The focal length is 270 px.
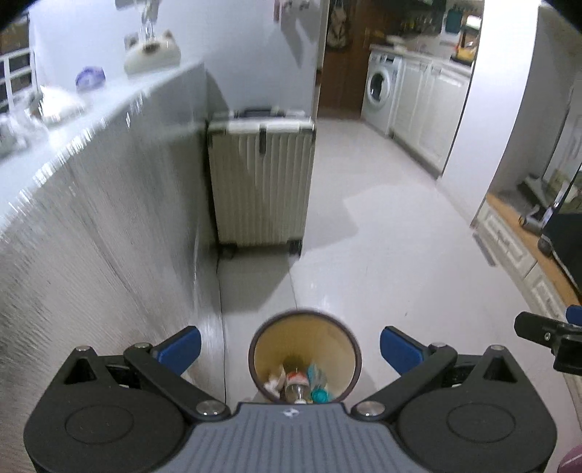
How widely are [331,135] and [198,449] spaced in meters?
2.47

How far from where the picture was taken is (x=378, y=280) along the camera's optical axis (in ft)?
3.54

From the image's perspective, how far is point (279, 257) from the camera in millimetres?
1137

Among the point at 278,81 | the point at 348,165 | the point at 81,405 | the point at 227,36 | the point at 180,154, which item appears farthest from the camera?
the point at 348,165

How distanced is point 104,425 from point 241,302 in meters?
0.94

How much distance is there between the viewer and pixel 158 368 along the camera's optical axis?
0.256 feet

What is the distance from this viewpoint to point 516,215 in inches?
43.20

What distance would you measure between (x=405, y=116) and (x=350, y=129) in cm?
59.2

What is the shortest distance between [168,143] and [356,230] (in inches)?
41.23

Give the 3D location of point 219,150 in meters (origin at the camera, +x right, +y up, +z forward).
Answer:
(-0.218, 0.360, 0.770)

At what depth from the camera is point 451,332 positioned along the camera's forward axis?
0.92 metres

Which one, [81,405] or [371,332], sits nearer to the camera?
[81,405]

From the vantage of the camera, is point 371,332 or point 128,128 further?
point 371,332

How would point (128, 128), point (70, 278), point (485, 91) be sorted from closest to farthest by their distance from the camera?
point (70, 278)
point (128, 128)
point (485, 91)

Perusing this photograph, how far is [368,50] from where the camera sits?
2217mm

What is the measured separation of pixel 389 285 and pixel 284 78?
2.983ft

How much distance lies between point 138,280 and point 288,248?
3.051 feet

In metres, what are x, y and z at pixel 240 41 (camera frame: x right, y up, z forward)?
(-0.171, 0.771, 0.685)

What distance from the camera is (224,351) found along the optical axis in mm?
829

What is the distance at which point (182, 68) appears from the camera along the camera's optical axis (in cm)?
49.0

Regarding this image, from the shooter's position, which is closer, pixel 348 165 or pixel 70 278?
pixel 70 278

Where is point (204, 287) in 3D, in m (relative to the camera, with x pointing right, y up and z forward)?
(-0.217, -0.054, 0.665)

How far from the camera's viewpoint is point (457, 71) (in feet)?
3.88
